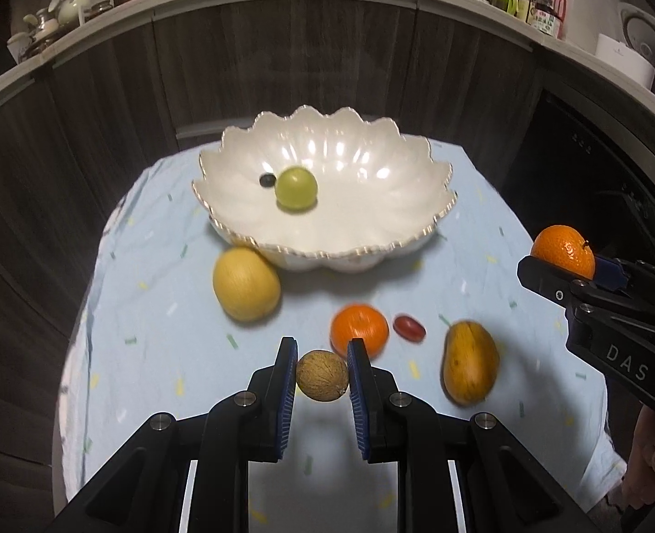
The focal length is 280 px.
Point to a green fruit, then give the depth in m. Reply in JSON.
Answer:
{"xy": [297, 188], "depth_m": 0.293}

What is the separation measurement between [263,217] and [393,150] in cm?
19.8

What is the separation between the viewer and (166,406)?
178 millimetres

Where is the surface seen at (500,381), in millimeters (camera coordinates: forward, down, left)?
(206, 103, -157)

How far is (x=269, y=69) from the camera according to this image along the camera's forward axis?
52.0cm

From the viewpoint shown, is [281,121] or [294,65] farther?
[294,65]

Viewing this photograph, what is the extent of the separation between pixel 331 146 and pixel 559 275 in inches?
13.43

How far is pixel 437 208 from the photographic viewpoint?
0.880ft

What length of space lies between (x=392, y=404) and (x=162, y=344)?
0.716ft

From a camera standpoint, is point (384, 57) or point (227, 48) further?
point (384, 57)

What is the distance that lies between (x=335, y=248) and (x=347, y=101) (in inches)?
19.90

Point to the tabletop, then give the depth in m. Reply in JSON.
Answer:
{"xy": [151, 284], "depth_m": 0.247}

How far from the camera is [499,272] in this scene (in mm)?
281

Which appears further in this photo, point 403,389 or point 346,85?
point 346,85

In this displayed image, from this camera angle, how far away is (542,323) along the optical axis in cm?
23.9

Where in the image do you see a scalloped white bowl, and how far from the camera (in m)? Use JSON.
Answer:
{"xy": [243, 156], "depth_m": 0.334}

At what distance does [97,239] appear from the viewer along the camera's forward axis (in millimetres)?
732

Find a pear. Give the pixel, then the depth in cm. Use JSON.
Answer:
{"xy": [247, 283], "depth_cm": 20.6}

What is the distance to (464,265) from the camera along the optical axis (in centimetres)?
28.7

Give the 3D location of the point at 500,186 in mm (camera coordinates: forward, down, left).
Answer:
(788, -270, -575)

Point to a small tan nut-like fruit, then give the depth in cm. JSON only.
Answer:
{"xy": [322, 376], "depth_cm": 10.4}

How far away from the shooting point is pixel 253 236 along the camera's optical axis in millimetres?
281
